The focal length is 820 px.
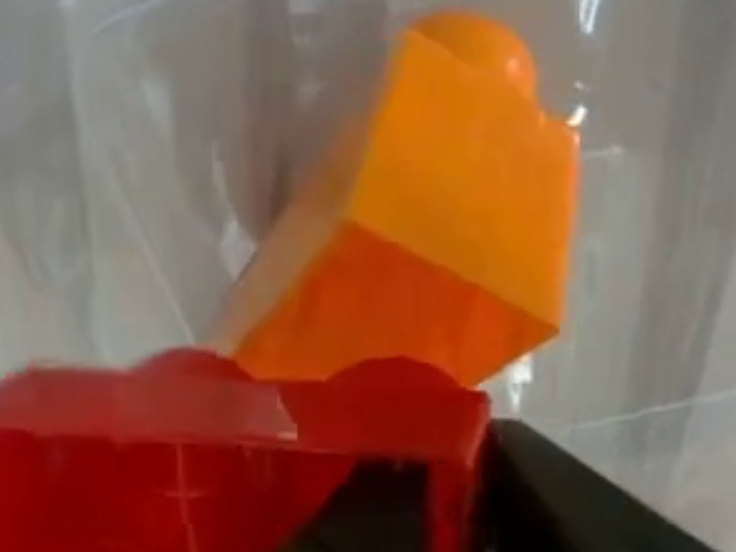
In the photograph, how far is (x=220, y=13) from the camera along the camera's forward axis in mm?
153

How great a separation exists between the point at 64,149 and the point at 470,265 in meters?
0.101

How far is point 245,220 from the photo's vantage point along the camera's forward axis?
16.9 cm

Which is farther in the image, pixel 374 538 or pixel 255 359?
pixel 255 359

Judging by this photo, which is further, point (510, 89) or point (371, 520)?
point (510, 89)

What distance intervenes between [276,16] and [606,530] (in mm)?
113

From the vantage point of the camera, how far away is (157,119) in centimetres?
16.2

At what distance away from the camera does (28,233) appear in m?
0.174

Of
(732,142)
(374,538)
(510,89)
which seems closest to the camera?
(374,538)

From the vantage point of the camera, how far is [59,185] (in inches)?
6.65

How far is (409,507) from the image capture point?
0.256 ft

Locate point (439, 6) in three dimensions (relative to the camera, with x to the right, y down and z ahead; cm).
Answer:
(1.3, -4.8, 14.9)

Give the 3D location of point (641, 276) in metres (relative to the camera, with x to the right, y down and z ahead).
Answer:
(0.057, 0.000, 0.169)

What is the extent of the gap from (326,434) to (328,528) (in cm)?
1.6

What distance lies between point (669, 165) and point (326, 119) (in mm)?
67

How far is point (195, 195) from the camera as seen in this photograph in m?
0.168

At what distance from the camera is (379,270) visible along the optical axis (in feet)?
0.319

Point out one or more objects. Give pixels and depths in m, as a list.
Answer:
- orange brick (437, 207): 0.101 m
- red brick (185, 507): 0.091 m
